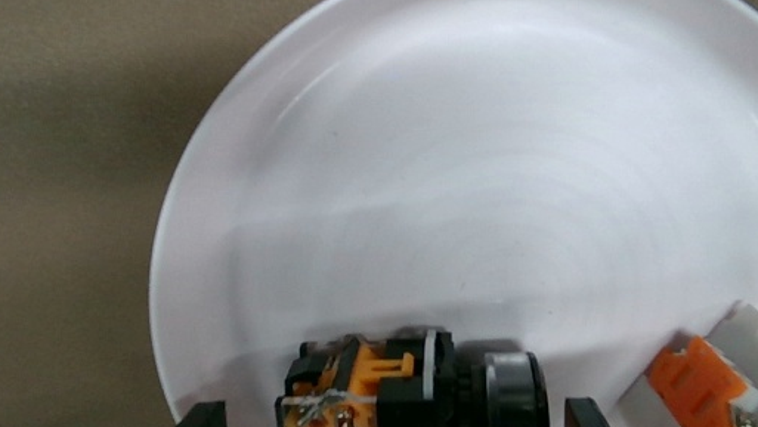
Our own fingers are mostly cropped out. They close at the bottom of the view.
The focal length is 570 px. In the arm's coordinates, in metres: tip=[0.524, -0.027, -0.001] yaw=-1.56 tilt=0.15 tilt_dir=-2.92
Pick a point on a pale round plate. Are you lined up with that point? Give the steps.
Pale round plate: at (556, 148)
Where the gripper would land: (395, 409)
Error right in the image: about 0.044 m
Error up in the image: about 0.075 m
Image right, in the arm's axes = (cos(yaw), sin(yaw)) = (cos(-1.56), sin(-1.56)) = (0.011, -1.000)
Image up, in the arm's axes = (-sin(yaw), cos(yaw)) = (1.000, 0.011)
Move = error right * image right + error up * image up = 0.044 * (0.011, -1.000) + 0.075 * (1.000, 0.011) = (0.075, -0.043) m
Goal = tip + move = (0.524, -0.027) + (0.075, -0.043) = (0.599, -0.070) m
Distance to move = sqrt(0.075^2 + (-0.043)^2) = 0.086 m
Lined up (within 0.02 m)? 0.086 >= 0.02, so no
